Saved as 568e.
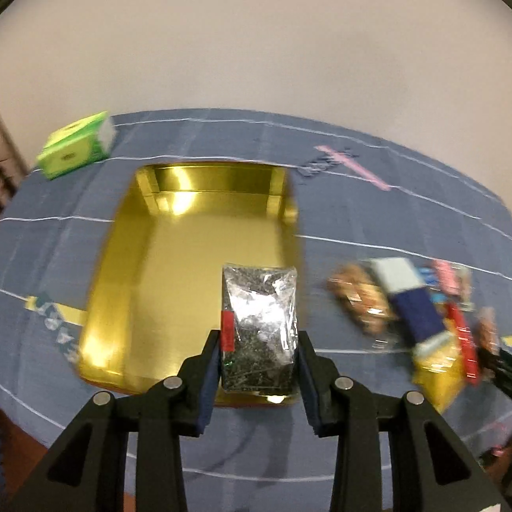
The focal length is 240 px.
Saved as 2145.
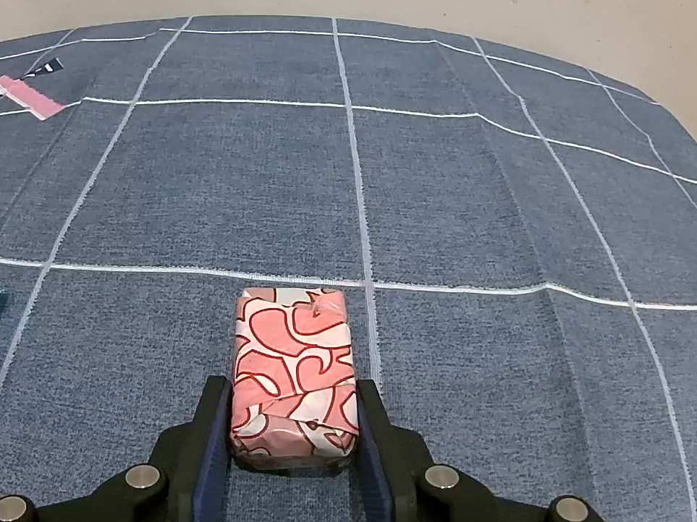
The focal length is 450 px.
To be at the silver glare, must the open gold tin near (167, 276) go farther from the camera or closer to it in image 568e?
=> closer
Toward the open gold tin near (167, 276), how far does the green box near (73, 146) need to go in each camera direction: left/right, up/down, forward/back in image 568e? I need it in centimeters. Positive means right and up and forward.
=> 20.9, -21.0, -3.3
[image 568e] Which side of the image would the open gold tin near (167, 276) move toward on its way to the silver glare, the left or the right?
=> right
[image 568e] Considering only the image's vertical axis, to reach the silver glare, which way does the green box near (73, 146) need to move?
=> down
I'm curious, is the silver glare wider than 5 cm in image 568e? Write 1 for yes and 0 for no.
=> 0
